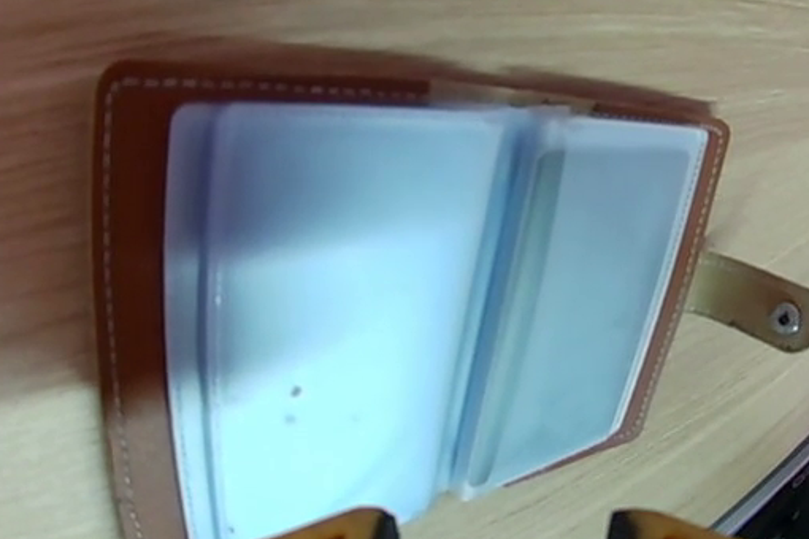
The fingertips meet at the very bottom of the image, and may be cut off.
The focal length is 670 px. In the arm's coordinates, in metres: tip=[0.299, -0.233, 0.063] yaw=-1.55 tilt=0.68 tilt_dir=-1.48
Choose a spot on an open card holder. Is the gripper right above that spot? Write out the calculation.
Open card holder: pixel (327, 300)
Spot straight below the gripper: (358, 391)
Error right in the image ≈ -0.003 m
Error up in the image ≈ 0.021 m
Image right, in the arm's axes = (cos(yaw), sin(yaw)) = (cos(-1.55), sin(-1.55)) = (0.021, -1.000)
Image up, in the arm's axes = (-sin(yaw), cos(yaw)) = (1.000, 0.021)
Move = error right * image right + error up * image up = -0.003 * (0.021, -1.000) + 0.021 * (1.000, 0.021) = (0.021, 0.003) m
Target = tip + move = (0.299, -0.233) + (0.021, 0.003) = (0.320, -0.230) m
Distance to move = sqrt(0.021^2 + 0.003^2) = 0.021 m
Lined up (within 0.02 m)? 0.021 >= 0.02, so no
